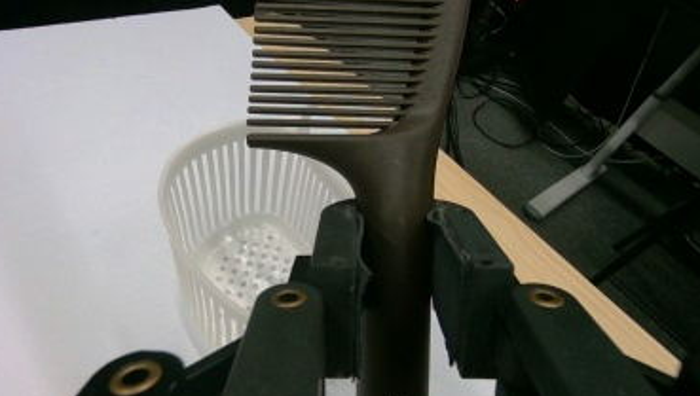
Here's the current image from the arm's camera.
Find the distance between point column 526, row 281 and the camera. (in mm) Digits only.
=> 359
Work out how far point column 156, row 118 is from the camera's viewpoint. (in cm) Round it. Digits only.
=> 36
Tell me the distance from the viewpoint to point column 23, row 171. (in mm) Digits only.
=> 298
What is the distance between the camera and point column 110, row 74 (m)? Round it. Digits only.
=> 0.38
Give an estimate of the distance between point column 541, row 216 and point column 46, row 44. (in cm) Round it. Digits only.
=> 131
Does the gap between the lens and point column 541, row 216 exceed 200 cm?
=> no
